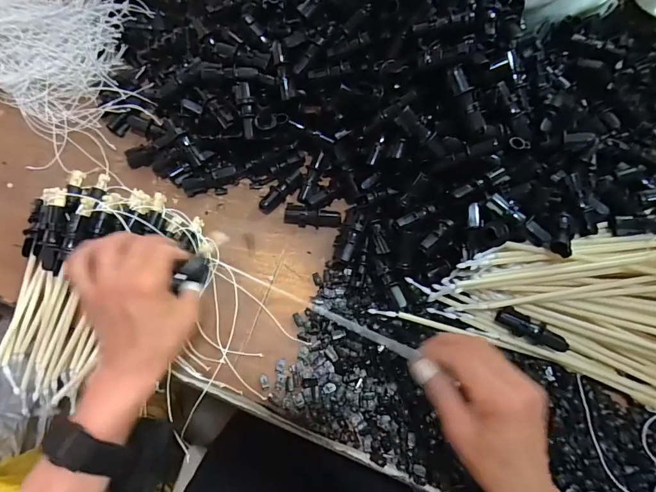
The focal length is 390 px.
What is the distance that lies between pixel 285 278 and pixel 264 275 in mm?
24

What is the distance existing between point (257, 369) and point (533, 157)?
0.366 meters

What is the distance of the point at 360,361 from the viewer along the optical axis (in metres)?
0.401

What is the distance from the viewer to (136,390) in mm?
282

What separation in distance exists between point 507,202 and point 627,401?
23.8 centimetres

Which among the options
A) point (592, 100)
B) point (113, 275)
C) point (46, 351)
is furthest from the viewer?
point (592, 100)

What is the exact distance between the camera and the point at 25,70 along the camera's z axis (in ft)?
1.595

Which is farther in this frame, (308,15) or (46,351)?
(308,15)

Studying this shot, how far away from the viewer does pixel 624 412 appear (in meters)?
0.417

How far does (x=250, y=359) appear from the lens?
402mm

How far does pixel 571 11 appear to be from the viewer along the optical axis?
1.710 ft

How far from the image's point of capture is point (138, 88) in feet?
1.621

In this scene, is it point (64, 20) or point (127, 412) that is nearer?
point (127, 412)

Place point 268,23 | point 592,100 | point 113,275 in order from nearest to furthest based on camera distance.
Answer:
point 113,275 < point 268,23 < point 592,100

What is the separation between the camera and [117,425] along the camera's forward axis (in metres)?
0.269

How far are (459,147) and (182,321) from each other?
327 millimetres

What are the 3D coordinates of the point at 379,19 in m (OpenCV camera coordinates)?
(0.057, -0.260, 0.451)

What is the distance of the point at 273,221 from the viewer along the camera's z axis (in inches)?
18.50

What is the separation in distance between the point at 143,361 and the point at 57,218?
19.7 centimetres

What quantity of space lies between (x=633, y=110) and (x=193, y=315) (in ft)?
1.889

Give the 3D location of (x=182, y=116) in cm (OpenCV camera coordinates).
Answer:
(-18.2, -16.1, 47.1)

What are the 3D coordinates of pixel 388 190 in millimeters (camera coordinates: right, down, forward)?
(67, -63, 446)

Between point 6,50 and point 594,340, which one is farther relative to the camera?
point 6,50
